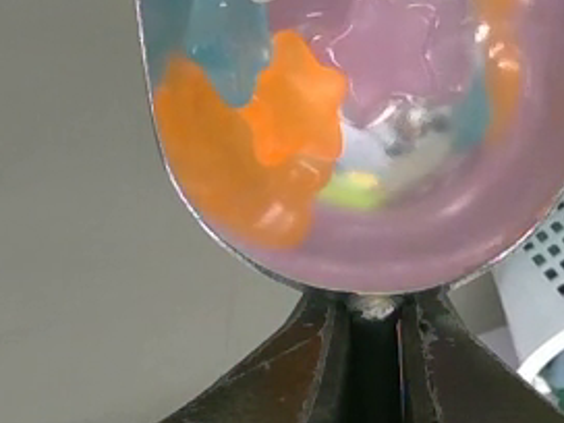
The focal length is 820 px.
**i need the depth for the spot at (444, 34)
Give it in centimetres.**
10.3 centimetres

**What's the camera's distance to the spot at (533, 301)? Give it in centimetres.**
44.2 centimetres

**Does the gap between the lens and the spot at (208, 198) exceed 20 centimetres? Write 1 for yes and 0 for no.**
0

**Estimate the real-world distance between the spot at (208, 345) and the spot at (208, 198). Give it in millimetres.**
381 millimetres

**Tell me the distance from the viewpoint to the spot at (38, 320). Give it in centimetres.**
40.7 centimetres

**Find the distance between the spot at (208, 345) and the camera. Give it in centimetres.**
48.2 centimetres

